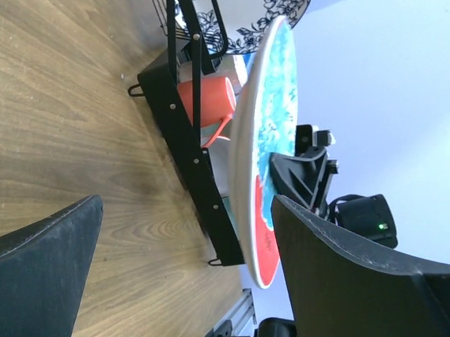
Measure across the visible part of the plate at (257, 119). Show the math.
Real size ~ 16.2 cm
Edges: (252, 277), (271, 23)
Size in pixels = sqrt((271 - 252)**2 + (277 - 23)**2) = 255 px
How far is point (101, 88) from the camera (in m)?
0.39
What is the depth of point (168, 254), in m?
0.47
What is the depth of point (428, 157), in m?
0.74
